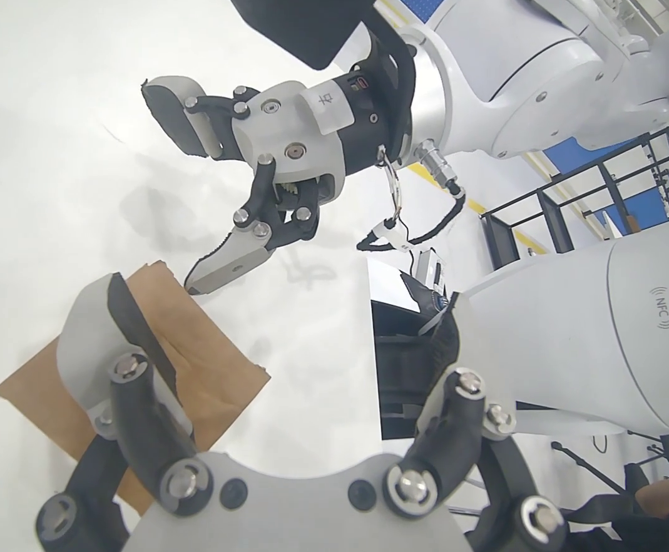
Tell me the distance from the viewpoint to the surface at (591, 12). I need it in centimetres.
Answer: 16.0 centimetres.
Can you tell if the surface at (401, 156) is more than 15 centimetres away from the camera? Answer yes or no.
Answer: Yes.
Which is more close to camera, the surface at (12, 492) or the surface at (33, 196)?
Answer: The surface at (12, 492).
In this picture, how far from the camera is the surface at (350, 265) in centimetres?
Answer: 37.7 centimetres.
